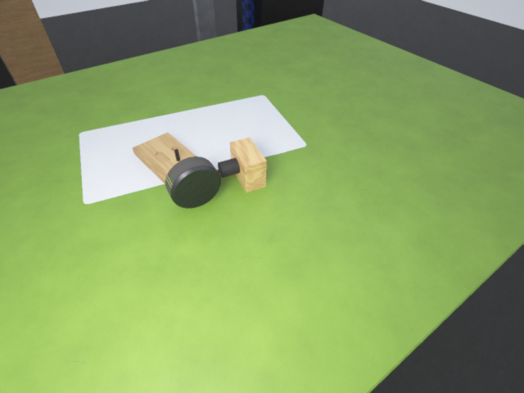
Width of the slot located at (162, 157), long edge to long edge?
1.3 cm
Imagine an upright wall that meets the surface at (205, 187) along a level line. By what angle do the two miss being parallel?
0 deg
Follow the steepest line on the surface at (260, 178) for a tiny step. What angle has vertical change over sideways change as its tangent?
90 deg
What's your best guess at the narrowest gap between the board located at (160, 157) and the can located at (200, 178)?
4.3 cm
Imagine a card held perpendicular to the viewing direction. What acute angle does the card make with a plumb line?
46 deg
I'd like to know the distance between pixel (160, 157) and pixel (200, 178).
15.9 cm
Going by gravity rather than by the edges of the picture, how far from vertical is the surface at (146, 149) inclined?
90 deg
